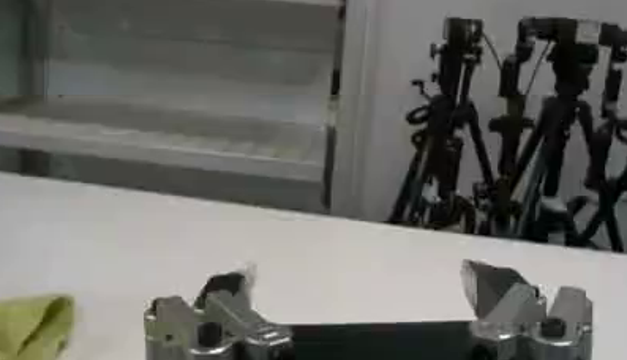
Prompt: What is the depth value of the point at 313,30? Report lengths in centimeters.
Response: That's 139.5 centimeters.

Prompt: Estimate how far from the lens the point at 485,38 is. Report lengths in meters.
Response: 1.472 meters or so.

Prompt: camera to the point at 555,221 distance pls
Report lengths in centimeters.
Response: 120.3 centimeters, roughly.

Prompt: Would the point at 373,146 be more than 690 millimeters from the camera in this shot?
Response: yep

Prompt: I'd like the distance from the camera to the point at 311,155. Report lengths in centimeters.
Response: Somewhere near 118.2 centimeters.

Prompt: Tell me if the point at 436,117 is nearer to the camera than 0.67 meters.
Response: nope

